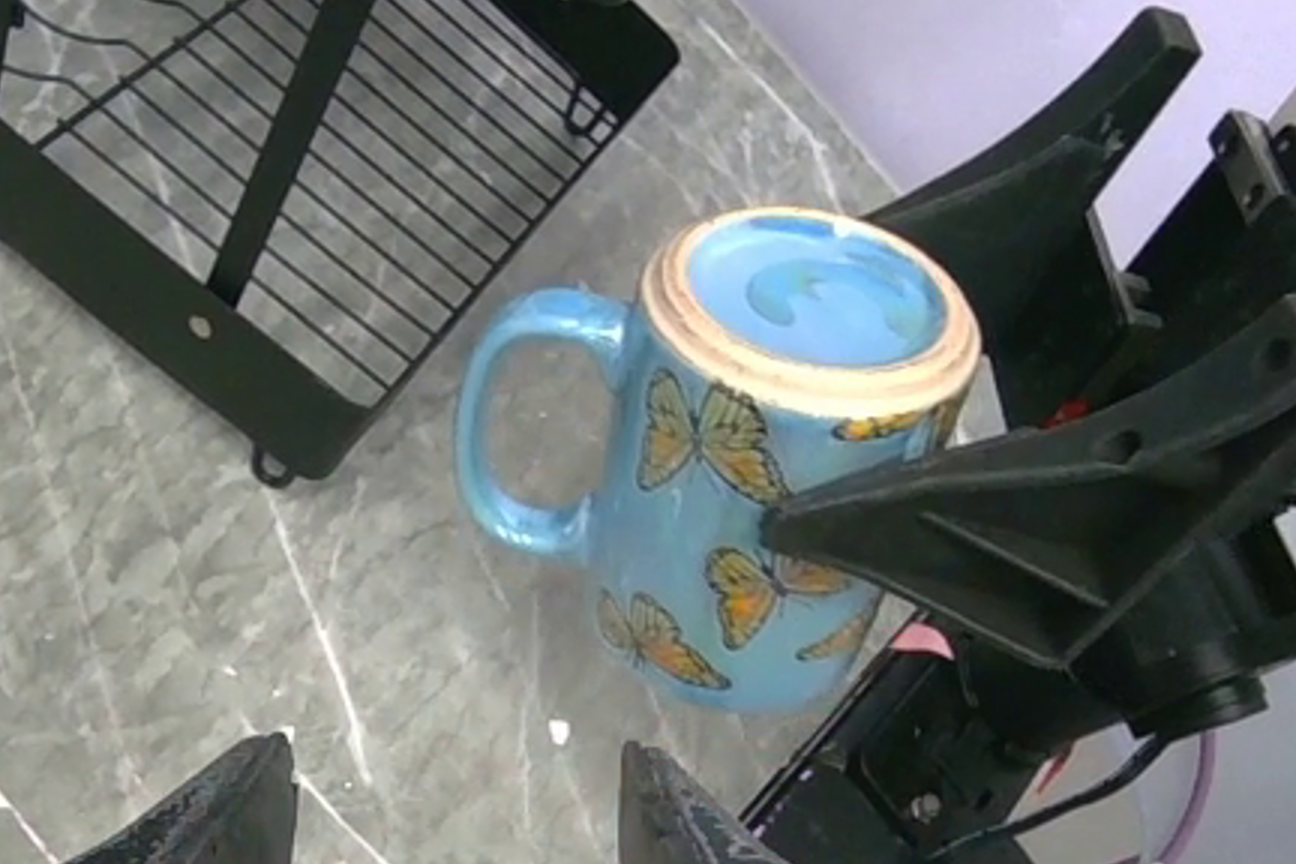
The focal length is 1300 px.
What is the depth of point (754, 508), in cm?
31.1
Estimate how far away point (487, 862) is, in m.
0.450
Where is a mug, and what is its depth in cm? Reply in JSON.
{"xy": [787, 352], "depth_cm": 29.9}
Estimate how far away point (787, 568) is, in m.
0.323
